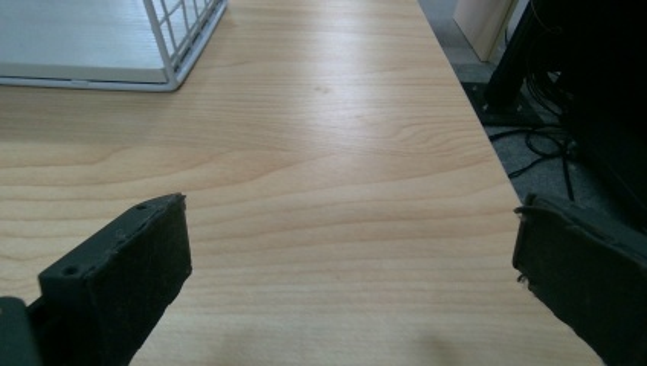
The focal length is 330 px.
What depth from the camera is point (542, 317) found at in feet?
0.409

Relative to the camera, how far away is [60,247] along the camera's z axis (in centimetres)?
14.0

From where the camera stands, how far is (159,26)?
19.0 cm

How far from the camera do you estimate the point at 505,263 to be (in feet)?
0.459

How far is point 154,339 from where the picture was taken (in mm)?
116
